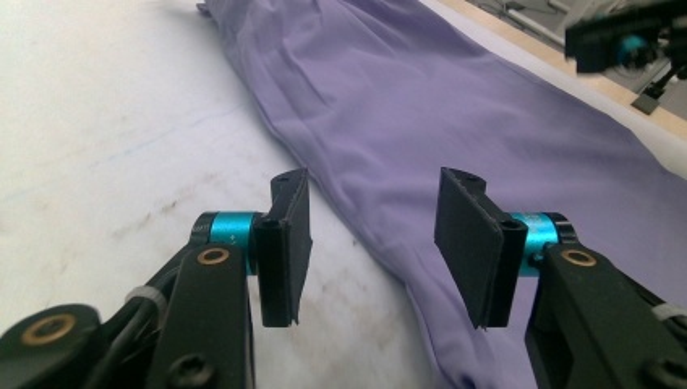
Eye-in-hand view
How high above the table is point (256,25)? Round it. It's 1 inch up.
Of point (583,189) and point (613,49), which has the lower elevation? Point (583,189) is lower.
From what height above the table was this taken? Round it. It's 5 inches up.
